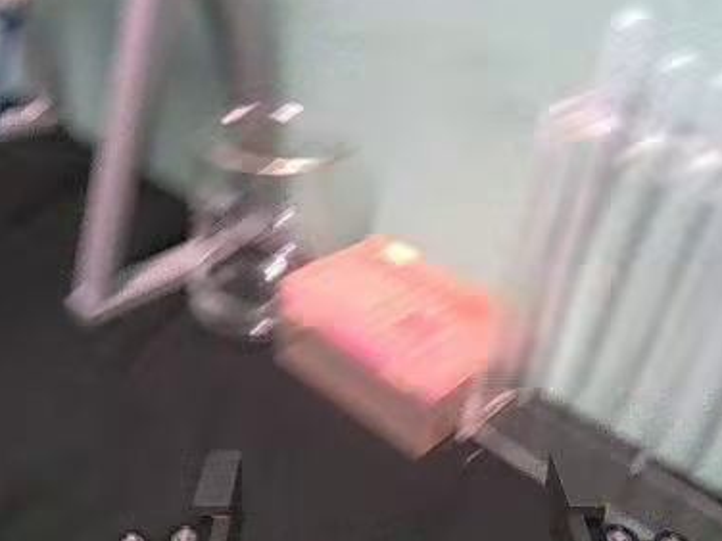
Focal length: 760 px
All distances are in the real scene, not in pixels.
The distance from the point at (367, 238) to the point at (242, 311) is 102 mm.
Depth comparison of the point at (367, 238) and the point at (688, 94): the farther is the point at (367, 238).
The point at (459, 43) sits 414 mm from the camera.
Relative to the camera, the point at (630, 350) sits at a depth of 403 mm.
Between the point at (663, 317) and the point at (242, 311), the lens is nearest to the point at (663, 317).
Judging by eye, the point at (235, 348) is 451 mm from the camera.
